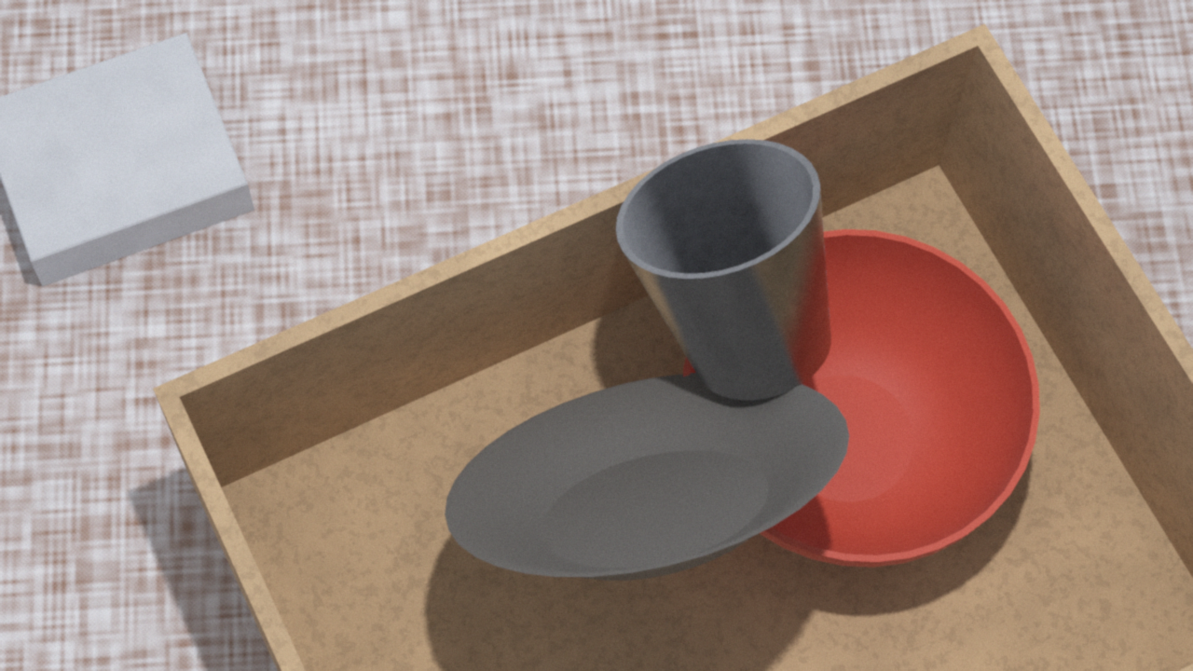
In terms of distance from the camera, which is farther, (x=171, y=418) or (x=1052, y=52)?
(x=1052, y=52)

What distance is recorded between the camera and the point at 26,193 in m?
1.130

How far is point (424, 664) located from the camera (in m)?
1.071

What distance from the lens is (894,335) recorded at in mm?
1122

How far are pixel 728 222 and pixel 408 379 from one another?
0.548 ft

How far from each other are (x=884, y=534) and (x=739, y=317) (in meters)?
0.158

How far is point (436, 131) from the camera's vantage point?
1179 mm

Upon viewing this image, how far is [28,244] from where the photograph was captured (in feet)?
3.673

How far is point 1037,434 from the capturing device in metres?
1.119

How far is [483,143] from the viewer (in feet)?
3.862

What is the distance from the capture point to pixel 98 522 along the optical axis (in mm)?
1098

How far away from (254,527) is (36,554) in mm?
100

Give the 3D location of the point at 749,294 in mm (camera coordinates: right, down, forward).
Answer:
(62, -17, 973)

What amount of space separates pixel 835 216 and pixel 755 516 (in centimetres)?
23.9

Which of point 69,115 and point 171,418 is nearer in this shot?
point 171,418

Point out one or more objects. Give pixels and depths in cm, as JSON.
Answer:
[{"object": "cup", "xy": [724, 225], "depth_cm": 104.5}, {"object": "plate", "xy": [644, 479], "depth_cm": 102.0}]

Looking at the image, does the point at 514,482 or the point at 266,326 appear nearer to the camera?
the point at 514,482

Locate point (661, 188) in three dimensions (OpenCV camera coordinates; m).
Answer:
(0.028, -0.063, 1.027)
